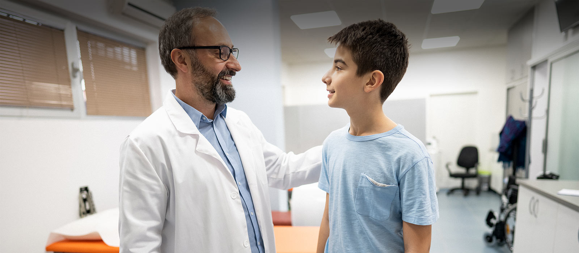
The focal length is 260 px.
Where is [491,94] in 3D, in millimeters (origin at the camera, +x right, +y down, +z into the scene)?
(3759, -590, 4844)

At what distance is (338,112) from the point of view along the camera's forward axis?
155 cm

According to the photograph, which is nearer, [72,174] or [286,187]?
[286,187]

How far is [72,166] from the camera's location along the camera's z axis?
191 cm

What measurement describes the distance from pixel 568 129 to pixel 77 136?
4.36 metres

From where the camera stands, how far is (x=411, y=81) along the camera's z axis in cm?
244

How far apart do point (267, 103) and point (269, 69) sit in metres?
0.31

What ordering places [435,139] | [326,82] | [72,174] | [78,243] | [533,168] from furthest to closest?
[435,139] > [533,168] > [72,174] > [78,243] > [326,82]

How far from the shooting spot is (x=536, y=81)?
120 inches

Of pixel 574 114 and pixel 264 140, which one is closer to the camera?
pixel 264 140

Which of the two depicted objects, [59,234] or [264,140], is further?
[59,234]

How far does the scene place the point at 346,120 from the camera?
155 centimetres

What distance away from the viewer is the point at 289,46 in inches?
104

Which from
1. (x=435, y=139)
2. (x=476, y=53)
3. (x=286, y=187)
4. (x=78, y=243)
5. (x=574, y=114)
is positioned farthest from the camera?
(x=435, y=139)

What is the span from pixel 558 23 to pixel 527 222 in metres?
1.96

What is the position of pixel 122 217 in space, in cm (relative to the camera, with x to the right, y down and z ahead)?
(-56, 30, 87)

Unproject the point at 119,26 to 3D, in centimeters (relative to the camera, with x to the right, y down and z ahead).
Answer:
(-150, -89, 230)

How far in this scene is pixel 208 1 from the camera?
6.91 feet

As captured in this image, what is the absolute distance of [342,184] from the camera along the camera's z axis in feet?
2.84

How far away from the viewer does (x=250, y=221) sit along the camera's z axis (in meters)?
1.04

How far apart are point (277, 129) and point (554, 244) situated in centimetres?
199

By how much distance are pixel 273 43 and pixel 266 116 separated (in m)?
0.65

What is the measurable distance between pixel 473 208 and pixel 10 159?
5071mm
